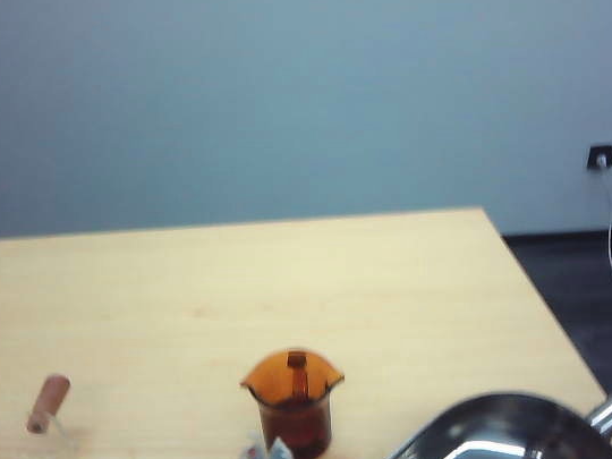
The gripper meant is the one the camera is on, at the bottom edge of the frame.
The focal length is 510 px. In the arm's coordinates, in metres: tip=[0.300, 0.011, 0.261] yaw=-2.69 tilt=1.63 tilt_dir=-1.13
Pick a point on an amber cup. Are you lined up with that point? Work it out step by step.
Amber cup: pixel (295, 404)
Spot straight below the gripper: below the image
Gap right in the image ≈ -0.021 m
Gap up in the image ≈ 0.191 m
Image right, in the arm's axes = (cos(yaw), sin(yaw)) = (cos(-2.69), sin(-2.69)) = (-0.900, -0.436)
Image up, in the arm's axes = (-sin(yaw), cos(yaw)) = (0.436, -0.900)
Move = gap right × image right + gap up × image up = -0.021 × (-0.900, -0.436) + 0.191 × (0.436, -0.900) = (0.102, -0.163) m
Goal = tip + move = (0.300, 0.011) + (0.102, -0.163) = (0.402, -0.152) m
Length of the move = √(0.102² + (-0.163)²) = 0.192 m
Lined up (within 0.02 m)? 0.192 ≥ 0.02, so no
